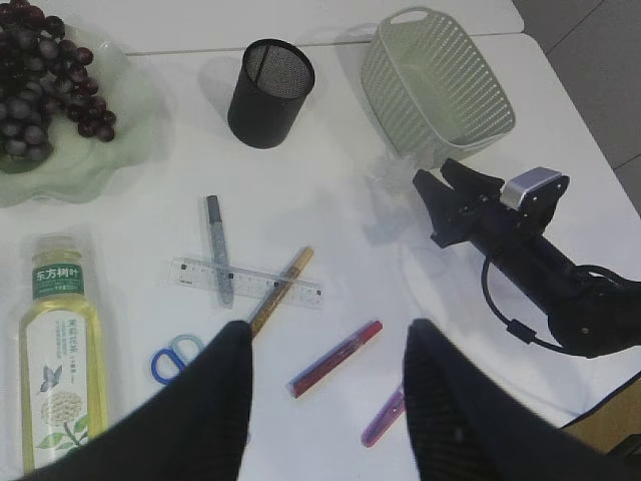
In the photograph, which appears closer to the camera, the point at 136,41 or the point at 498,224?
the point at 498,224

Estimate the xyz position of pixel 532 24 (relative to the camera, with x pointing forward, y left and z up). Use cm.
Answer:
(151.0, -64.1, 60.4)

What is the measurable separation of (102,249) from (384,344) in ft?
1.06

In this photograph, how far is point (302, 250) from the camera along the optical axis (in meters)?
0.58

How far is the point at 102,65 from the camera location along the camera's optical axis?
541mm

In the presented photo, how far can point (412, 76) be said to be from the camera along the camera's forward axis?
2.504 feet

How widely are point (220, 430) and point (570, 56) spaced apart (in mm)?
1601

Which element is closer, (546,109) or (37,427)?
(37,427)

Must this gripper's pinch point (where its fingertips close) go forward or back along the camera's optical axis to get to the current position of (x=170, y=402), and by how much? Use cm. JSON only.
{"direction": "back", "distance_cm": 3.9}

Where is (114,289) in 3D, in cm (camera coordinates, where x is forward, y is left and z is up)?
(49.5, 20.6, -6.6)

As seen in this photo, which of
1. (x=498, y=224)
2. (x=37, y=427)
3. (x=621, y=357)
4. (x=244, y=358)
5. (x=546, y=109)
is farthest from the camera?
(x=546, y=109)

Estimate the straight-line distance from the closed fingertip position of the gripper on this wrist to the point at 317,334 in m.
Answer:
0.44

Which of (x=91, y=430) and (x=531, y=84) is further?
(x=531, y=84)

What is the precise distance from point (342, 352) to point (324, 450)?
0.10 metres

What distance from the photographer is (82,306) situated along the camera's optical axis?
1.415 ft

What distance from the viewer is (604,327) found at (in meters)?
0.41

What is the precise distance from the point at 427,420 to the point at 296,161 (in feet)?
1.79

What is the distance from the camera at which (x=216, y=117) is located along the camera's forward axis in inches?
24.21

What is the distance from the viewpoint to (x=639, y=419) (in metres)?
0.67

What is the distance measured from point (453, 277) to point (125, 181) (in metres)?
0.42

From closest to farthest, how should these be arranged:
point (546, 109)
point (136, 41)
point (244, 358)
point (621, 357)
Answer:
1. point (244, 358)
2. point (136, 41)
3. point (621, 357)
4. point (546, 109)

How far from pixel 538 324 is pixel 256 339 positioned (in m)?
0.38

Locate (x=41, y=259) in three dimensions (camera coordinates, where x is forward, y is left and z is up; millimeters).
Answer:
(438, 247, -32)

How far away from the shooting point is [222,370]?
9.2cm

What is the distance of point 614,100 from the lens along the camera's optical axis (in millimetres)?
1329

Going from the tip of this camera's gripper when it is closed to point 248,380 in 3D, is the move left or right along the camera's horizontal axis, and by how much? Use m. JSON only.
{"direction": "left", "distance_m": 0.019}

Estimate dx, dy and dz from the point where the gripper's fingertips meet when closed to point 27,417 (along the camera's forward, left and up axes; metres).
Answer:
(0.264, 0.230, -0.119)
